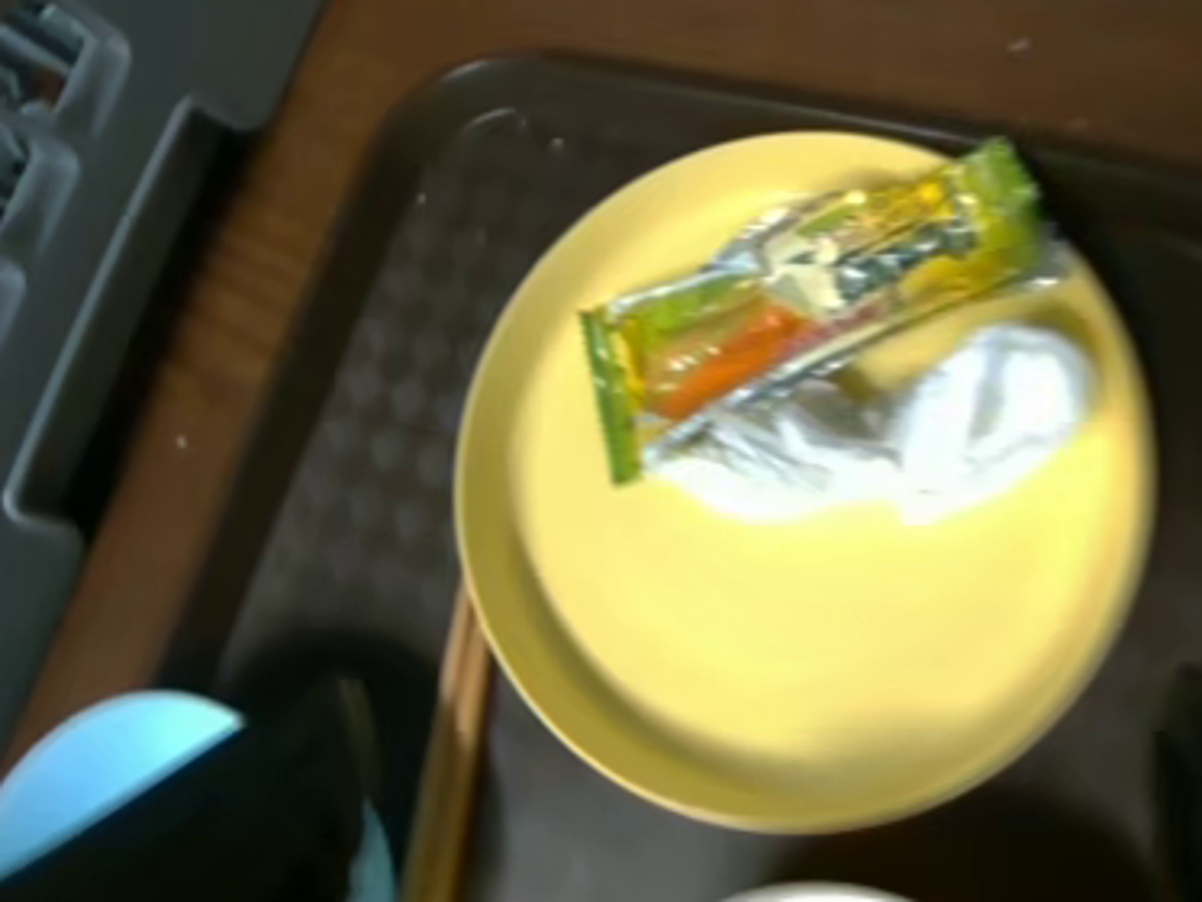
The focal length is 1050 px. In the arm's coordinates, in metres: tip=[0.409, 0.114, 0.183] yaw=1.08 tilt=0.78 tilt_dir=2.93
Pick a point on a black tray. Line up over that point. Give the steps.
Black tray: pixel (530, 130)
Spot straight below the gripper: (929, 736)
Gap right in the picture ≈ -0.121 m
Gap up in the picture ≈ 0.189 m
Picture right, in the arm's axes = (cos(yaw), sin(yaw)) = (cos(1.08), sin(1.08)) = (0.471, 0.882)
Picture up, in the arm's axes = (-sin(yaw), cos(yaw)) = (-0.882, 0.471)
Move = gap right × picture right + gap up × picture up = -0.121 × (0.471, 0.882) + 0.189 × (-0.882, 0.471) = (-0.224, -0.018) m
Goal = tip + move = (0.409, 0.114) + (-0.224, -0.018) = (0.185, 0.096) m
Length of the move = √((-0.224)² + (-0.018)²) = 0.225 m
Lined up before the move (within 0.02 m)? 0.225 ≥ 0.02, so no
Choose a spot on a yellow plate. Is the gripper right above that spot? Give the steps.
Yellow plate: pixel (800, 671)
Spot straight below the gripper: (929, 736)
Gap right in the picture ≈ -0.034 m
Gap up in the picture ≈ 0.016 m
Picture right, in the arm's axes = (cos(yaw), sin(yaw)) = (cos(1.08), sin(1.08)) = (0.471, 0.882)
Picture up, in the arm's axes = (-sin(yaw), cos(yaw)) = (-0.882, 0.471)
Move = gap right × picture right + gap up × picture up = -0.034 × (0.471, 0.882) + 0.016 × (-0.882, 0.471) = (-0.030, -0.022) m
Goal = tip + move = (0.409, 0.114) + (-0.030, -0.022) = (0.379, 0.092) m
Length of the move = √((-0.030)² + (-0.022)²) = 0.037 m
Lined up (within 0.02 m)? 0.037 ≥ 0.02, so no
